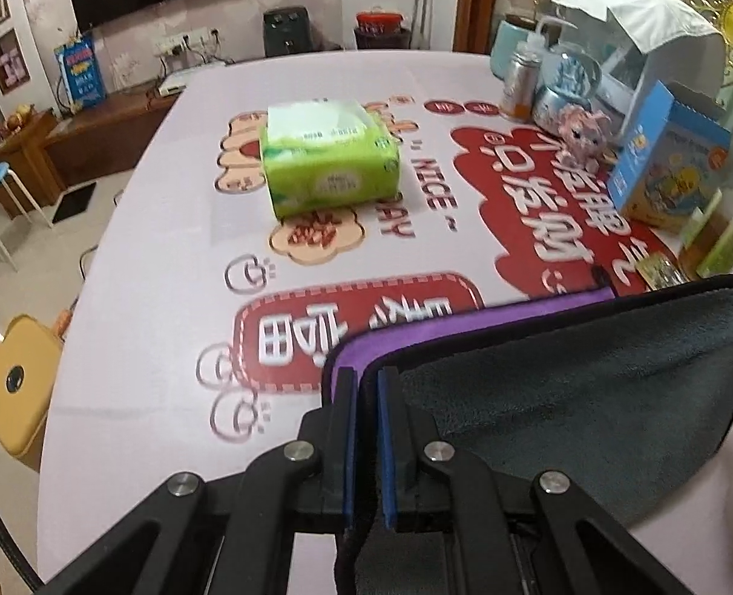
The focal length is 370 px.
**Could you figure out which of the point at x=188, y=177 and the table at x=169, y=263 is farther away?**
point at x=188, y=177

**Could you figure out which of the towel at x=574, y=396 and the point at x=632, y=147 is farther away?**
point at x=632, y=147

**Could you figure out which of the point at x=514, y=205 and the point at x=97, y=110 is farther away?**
point at x=97, y=110

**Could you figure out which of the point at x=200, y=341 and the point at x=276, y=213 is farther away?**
point at x=276, y=213

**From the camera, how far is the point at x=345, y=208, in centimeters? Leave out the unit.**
38.3

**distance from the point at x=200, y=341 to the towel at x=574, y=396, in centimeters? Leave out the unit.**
27.4

